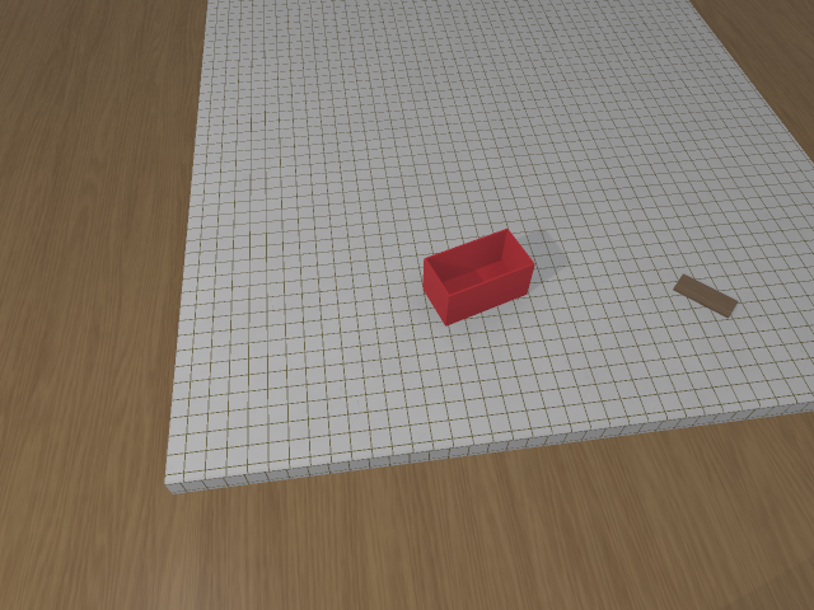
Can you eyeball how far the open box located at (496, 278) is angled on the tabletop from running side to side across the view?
25°.

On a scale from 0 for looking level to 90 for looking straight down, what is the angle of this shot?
54°.

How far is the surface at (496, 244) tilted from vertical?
0°.

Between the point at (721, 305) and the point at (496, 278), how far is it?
25.7 cm.

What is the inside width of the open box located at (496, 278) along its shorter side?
5.2 cm.

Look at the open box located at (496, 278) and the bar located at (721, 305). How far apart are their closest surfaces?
16.4 cm.

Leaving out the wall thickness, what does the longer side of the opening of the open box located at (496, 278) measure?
9.8 cm.

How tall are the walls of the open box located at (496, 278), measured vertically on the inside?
5.1 cm.

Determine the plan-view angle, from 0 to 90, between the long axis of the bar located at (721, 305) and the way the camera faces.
53°.

